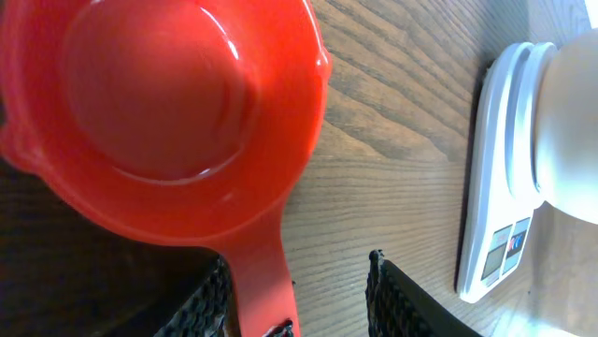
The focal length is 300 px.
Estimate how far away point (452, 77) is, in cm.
21.2
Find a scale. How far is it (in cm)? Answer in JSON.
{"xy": [495, 225], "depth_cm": 23.4}
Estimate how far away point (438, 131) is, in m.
0.201
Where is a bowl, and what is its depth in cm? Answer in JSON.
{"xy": [570, 123], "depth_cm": 19.8}
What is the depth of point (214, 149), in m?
0.087
